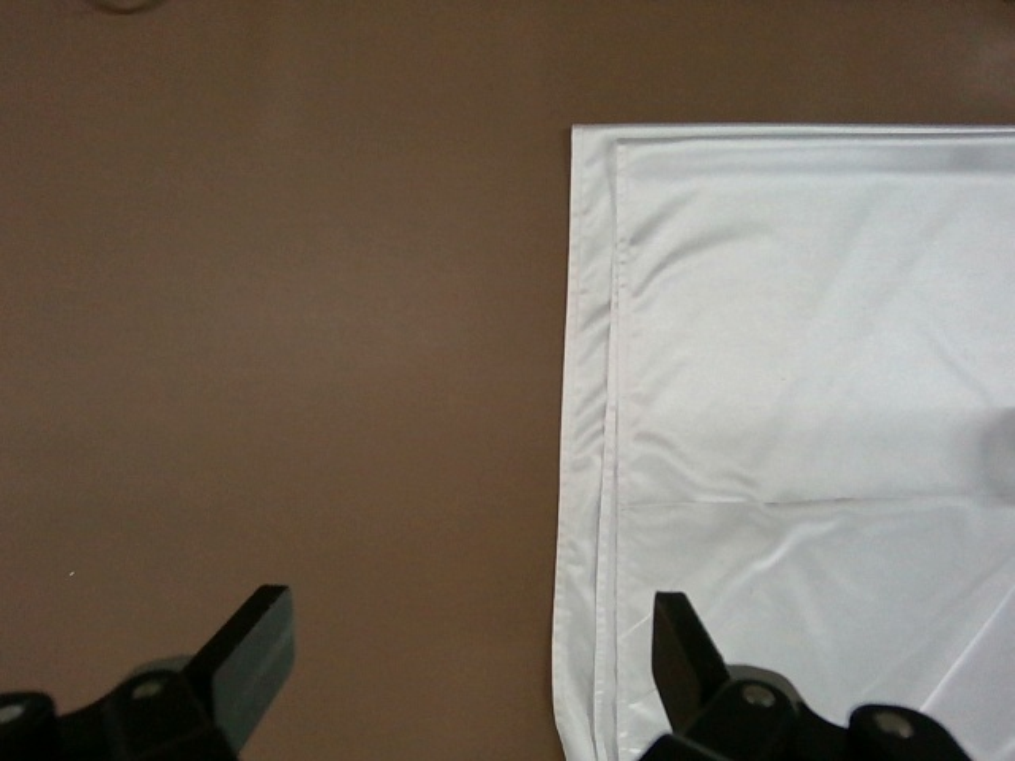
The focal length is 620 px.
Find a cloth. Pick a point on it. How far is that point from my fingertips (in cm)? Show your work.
Where the fingertips would meet: at (473, 619), depth ≈ 16.4 cm
Cloth: at (787, 428), depth ≈ 59.7 cm
Ahead = object depth − fingertip depth = 59.7 − 16.4 = 43.3 cm
Right of the fingertips ≈ 27.8 cm
Down from the fingertips ≈ -2.2 cm
Straight-line distance = √(ahead² + right² + down²) = √(43.3² + 27.8² + (-2.2)²) = 51.5 cm
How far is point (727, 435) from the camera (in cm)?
60.0
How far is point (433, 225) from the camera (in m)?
0.610
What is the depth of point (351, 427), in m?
0.623
